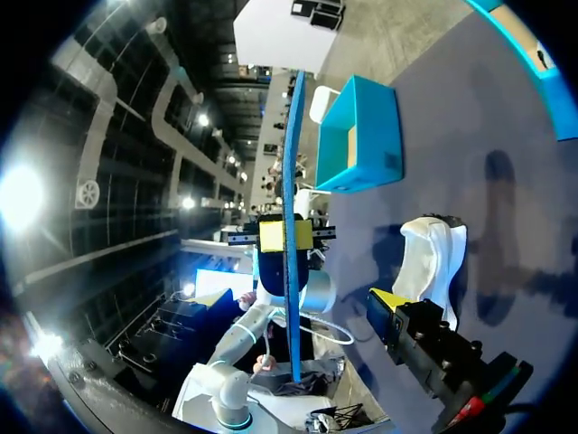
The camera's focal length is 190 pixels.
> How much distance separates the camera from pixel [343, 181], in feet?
2 feet.
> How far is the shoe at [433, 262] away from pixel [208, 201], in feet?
26 feet.
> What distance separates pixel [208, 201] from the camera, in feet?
23 feet.
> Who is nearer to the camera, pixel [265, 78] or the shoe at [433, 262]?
The shoe at [433, 262].
